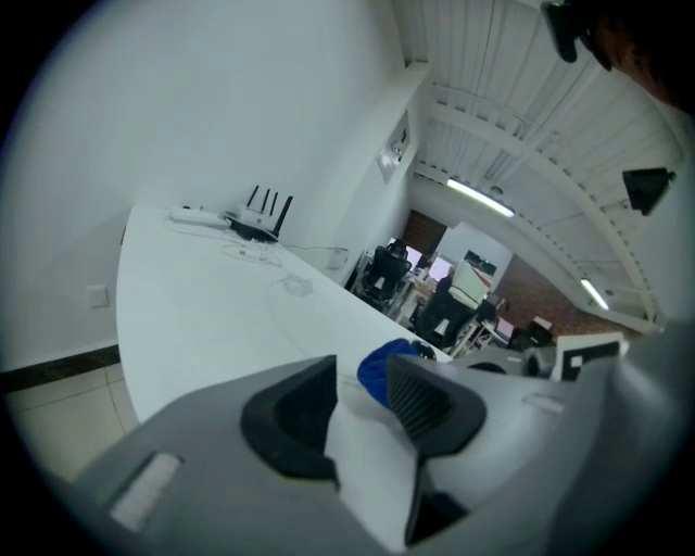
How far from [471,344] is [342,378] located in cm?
278.3

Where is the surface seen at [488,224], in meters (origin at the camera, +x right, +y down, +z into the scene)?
(2.749, -1.066, 2.724)

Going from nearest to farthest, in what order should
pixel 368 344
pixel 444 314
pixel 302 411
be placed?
1. pixel 302 411
2. pixel 368 344
3. pixel 444 314

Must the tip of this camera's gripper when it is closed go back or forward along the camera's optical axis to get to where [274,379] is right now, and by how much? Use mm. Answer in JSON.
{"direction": "back", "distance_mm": 47}

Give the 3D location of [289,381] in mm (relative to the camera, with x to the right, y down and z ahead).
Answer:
(-29, 47, 63)

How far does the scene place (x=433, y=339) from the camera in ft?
4.70

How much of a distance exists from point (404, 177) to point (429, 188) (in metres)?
0.91

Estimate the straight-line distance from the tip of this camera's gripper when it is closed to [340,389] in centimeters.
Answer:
15.7

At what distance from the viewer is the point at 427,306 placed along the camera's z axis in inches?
61.81

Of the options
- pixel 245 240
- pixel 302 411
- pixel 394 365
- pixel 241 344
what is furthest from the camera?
pixel 245 240

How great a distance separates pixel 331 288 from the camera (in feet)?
1.86

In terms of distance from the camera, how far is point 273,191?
31.44 inches

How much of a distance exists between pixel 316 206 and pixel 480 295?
60.53 inches

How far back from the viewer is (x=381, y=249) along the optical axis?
1.98m

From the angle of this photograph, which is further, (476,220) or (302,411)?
(476,220)

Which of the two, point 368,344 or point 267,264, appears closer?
point 368,344

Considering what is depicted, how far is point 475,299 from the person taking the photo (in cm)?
120.1

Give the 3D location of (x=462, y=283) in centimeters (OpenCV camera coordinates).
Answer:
(92.1, 6.9, 125.1)

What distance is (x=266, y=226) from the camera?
2.009ft

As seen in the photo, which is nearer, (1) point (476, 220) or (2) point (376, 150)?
(2) point (376, 150)

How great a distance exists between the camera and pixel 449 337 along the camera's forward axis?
1416 mm

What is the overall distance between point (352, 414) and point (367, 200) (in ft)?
4.84

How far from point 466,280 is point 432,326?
53.5cm

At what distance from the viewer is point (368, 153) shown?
105.0 cm

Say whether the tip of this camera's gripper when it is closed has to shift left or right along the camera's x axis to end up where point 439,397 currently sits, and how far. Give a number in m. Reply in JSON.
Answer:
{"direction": "right", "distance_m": 0.025}

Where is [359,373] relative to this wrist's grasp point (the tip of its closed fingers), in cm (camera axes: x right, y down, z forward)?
(-0.1, 5.9, 6.3)

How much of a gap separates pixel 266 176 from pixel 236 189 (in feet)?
0.58
